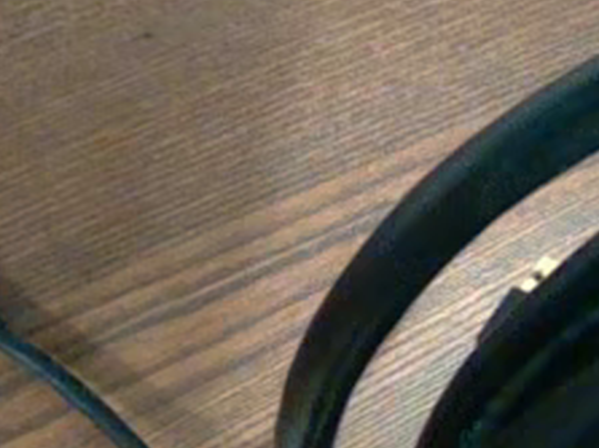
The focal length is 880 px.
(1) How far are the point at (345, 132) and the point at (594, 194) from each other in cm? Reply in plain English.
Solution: In the real scene, the point at (345, 132) and the point at (594, 194) are separated by 8.4cm, point to point.
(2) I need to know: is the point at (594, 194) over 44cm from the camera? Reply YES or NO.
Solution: NO
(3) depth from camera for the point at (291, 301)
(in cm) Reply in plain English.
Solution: Relative to the camera, the point at (291, 301) sits at a depth of 24.6cm.
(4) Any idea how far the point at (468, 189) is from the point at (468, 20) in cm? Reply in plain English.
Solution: The vector from the point at (468, 189) to the point at (468, 20) has a length of 21.2cm.
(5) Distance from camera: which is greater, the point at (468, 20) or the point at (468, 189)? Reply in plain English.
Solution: Of the point at (468, 20) and the point at (468, 189), the more distant from the viewpoint is the point at (468, 20).
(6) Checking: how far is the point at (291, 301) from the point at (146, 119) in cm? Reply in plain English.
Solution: A string stretched from the point at (291, 301) to the point at (146, 119) would measure 6.4cm.
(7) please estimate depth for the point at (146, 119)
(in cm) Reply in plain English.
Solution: The point at (146, 119) lies at roughly 24.8cm from the camera.
